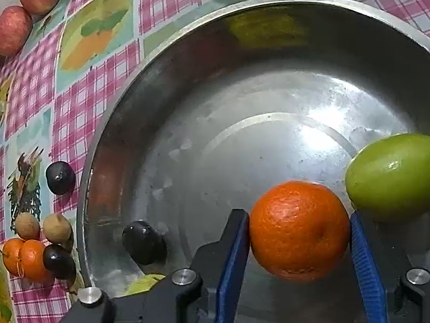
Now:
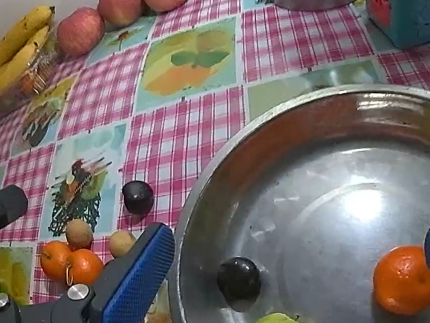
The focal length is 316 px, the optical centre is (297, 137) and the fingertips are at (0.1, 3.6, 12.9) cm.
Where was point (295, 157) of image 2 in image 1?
[183, 102]
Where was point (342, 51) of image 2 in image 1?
out of view
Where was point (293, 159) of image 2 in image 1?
[182, 105]
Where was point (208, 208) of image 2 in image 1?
[103, 176]
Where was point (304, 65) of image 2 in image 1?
[194, 0]
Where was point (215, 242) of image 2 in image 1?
[118, 209]
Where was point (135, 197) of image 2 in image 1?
[57, 178]
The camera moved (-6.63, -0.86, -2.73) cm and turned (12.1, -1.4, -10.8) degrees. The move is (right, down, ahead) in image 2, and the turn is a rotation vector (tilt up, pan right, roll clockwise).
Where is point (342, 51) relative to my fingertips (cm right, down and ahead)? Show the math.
In image 1: out of view, so can't triangulate
Estimated depth ≈ 28.4 cm
Right of the camera ≈ 4.2 cm
Down from the camera ≈ -8.1 cm
Offset = (right, down, depth) - fingertips = (4.2, -8.1, 28.4) - (0.1, 3.6, 12.9) = (4.1, -11.7, 15.5) cm
Between the fingers? no
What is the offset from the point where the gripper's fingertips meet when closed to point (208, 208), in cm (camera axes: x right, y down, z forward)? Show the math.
In image 1: (103, 176)
Lens distortion: too large to triangulate
Estimated depth ≈ 19.5 cm
Right of the camera ≈ -5.8 cm
Down from the camera ≈ 4.6 cm
Offset = (right, down, depth) - fingertips = (-5.8, 4.6, 19.5) - (0.1, 3.6, 12.9) = (-5.9, 1.0, 6.6) cm
Between the fingers? no
